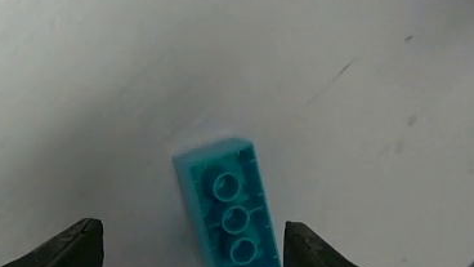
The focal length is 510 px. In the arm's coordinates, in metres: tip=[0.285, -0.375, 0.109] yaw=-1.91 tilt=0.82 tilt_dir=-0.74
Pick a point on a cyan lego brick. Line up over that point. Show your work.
Cyan lego brick: at (220, 181)
Where the gripper would land: (126, 184)
Gap right in the image ≈ 0.038 m
Gap up in the image ≈ 0.002 m
Image right, in the arm's axes = (cos(yaw), sin(yaw)) = (cos(-1.91), sin(-1.91)) = (-0.333, -0.943)
Image up, in the arm's axes = (-sin(yaw), cos(yaw)) = (0.943, -0.333)
Move = gap right × image right + gap up × image up = 0.038 × (-0.333, -0.943) + 0.002 × (0.943, -0.333) = (-0.011, -0.036) m
Goal = tip + move = (0.285, -0.375) + (-0.011, -0.036) = (0.274, -0.411) m
Distance to move = √((-0.011)² + (-0.036)²) = 0.038 m
Lined up to begin with (within 0.02 m)? 0.038 ≥ 0.02, so no
